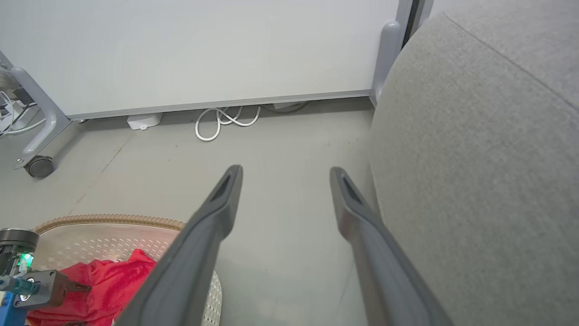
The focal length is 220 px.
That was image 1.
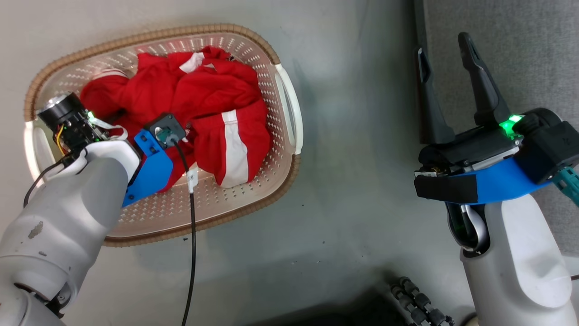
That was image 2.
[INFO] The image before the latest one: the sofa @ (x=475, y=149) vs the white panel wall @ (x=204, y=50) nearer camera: The sofa.
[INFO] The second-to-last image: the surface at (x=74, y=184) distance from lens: 56.9 centimeters.
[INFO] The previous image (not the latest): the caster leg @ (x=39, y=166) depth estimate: 57.6 centimeters.
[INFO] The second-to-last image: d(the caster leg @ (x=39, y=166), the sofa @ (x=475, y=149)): 91.9 centimeters.
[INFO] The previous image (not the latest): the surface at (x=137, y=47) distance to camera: 51.4 centimeters.
